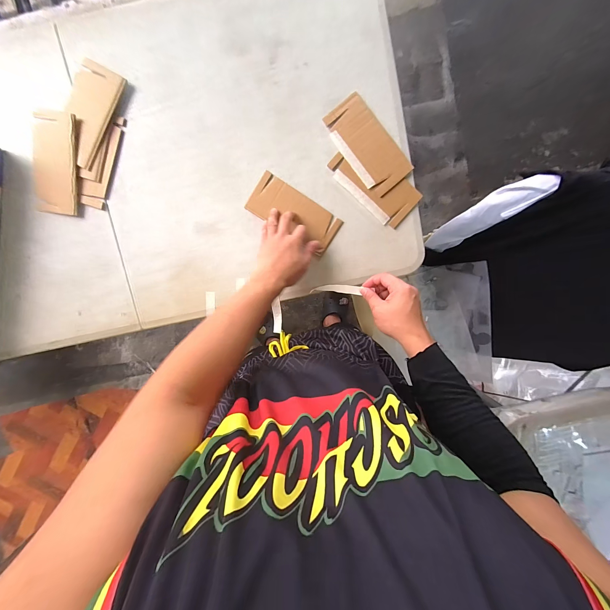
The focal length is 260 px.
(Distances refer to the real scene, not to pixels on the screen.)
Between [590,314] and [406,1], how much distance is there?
162.7 cm

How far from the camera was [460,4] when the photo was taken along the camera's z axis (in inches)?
45.99

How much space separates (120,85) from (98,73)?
0.132 feet

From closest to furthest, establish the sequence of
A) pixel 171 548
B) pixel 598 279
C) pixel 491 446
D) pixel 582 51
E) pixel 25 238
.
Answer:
pixel 171 548, pixel 491 446, pixel 25 238, pixel 598 279, pixel 582 51

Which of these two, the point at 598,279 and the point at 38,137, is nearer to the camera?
the point at 38,137

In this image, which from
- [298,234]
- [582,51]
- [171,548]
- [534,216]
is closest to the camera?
[171,548]

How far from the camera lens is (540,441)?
0.58 m

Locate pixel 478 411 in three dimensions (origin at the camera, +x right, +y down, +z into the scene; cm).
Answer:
(22.7, 14.0, 34.3)

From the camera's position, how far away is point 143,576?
0.451 ft

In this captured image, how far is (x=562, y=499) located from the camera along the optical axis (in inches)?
24.00

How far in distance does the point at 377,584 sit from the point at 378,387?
0.643 feet

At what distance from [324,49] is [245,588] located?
726 mm

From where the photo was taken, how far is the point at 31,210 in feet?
1.76

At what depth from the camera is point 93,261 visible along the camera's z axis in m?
0.55

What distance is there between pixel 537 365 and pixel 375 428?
3.609ft

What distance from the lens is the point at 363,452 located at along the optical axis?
22.5cm

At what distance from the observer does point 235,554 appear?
0.14 metres

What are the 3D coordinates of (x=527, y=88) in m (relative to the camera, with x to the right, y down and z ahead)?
(1.096, -1.063, 1.289)

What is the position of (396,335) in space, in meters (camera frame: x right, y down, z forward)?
(0.141, 0.047, 0.404)

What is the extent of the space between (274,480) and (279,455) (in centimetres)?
3.0

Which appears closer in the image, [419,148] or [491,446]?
[491,446]

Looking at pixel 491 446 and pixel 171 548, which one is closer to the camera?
pixel 171 548

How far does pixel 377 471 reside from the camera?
0.20 meters
